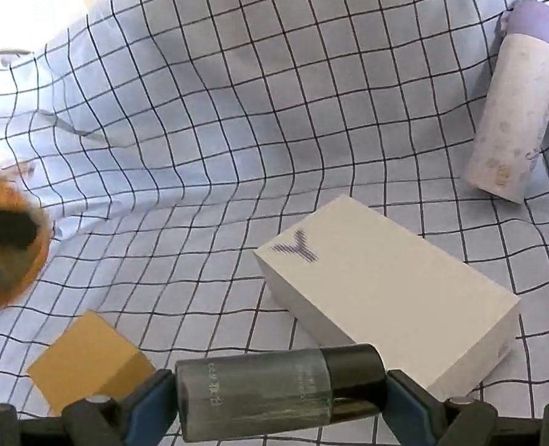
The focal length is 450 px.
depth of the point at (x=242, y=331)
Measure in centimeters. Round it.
36 cm.
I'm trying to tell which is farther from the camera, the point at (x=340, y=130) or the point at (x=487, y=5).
The point at (x=340, y=130).
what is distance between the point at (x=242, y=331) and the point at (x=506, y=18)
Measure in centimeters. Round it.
37 cm.
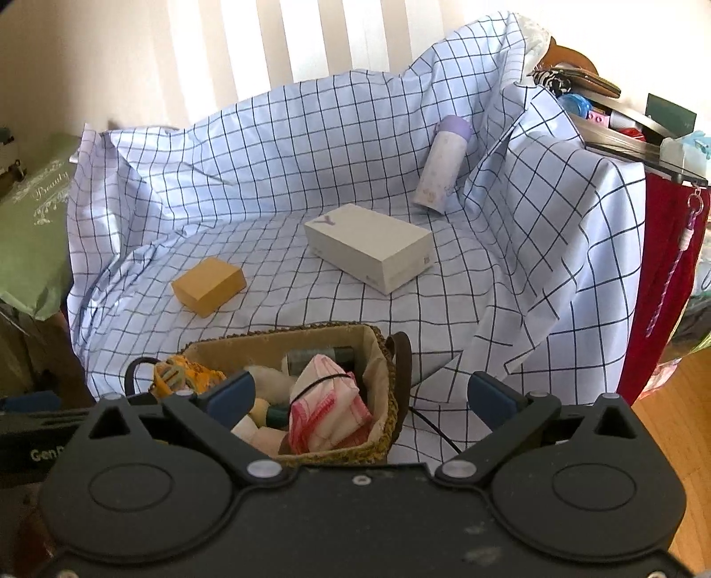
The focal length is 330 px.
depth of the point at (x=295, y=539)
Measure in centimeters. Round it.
4 cm.
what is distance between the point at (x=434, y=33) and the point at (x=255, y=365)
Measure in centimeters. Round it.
70 cm.
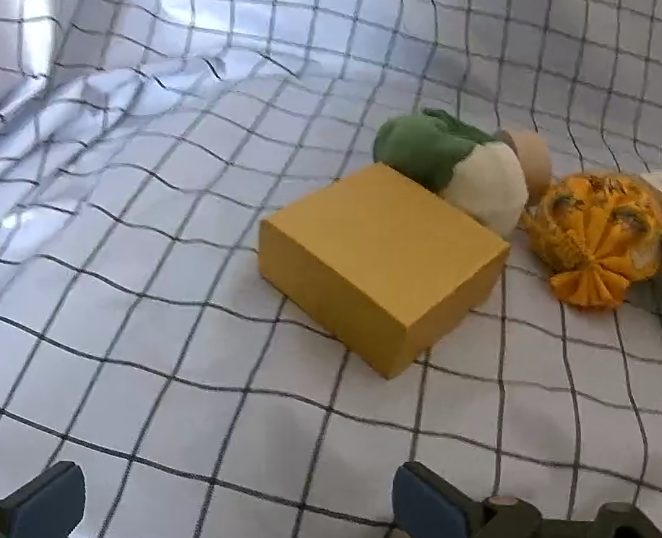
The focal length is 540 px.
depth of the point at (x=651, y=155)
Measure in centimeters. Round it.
42 cm.
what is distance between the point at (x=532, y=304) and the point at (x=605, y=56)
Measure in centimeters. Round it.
29 cm.
